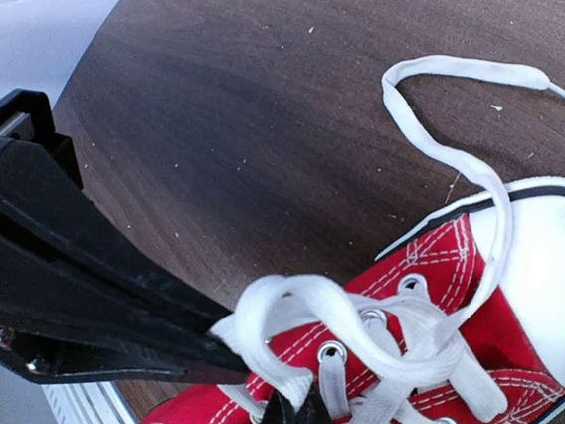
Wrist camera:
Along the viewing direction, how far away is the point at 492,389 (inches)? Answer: 2.8
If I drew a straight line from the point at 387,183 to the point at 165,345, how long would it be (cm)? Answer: 11.9
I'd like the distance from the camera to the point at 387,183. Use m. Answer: 0.150
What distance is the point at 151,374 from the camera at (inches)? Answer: 3.1
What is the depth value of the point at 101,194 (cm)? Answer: 26.7
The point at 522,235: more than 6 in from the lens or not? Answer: no
